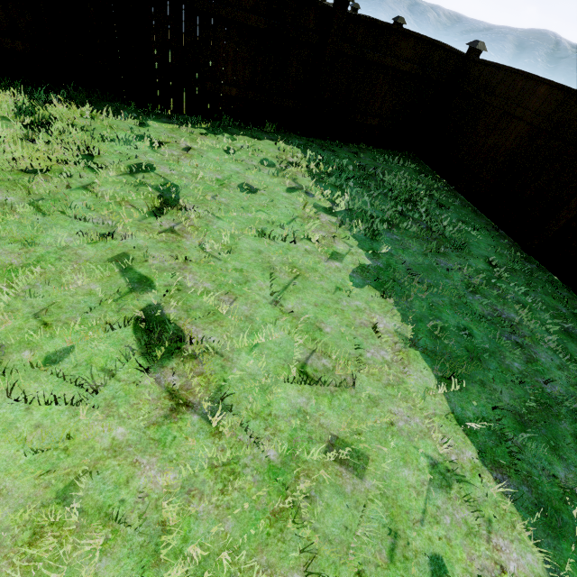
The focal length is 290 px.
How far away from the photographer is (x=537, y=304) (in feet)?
12.7

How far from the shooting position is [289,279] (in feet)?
9.91

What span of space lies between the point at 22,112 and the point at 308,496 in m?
5.53

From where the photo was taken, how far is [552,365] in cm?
311

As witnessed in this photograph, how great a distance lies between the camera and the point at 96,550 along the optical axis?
4.58ft

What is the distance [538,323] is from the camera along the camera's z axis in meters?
3.58

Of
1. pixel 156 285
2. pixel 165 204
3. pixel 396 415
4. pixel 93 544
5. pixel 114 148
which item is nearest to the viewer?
pixel 93 544

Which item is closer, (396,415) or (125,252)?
(396,415)

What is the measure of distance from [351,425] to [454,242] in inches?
143

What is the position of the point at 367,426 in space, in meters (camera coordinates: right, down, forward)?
(0.59, 1.03, 2.14)

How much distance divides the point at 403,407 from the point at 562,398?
166 centimetres

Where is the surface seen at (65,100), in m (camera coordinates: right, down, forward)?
(-3.43, -2.89, 4.44)

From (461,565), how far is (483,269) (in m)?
3.60

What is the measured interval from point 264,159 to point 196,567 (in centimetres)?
499

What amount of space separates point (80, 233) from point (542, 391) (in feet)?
15.5

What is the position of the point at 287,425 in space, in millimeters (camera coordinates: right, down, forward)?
(-9, 958, 2010)

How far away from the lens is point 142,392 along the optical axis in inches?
75.9

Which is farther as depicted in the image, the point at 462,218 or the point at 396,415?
the point at 462,218

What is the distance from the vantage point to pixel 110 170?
141 inches

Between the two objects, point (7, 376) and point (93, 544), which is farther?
point (7, 376)

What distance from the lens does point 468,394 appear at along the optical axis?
257 cm

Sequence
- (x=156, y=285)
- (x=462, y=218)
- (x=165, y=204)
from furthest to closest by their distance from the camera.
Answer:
(x=462, y=218), (x=165, y=204), (x=156, y=285)

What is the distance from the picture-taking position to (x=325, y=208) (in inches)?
167
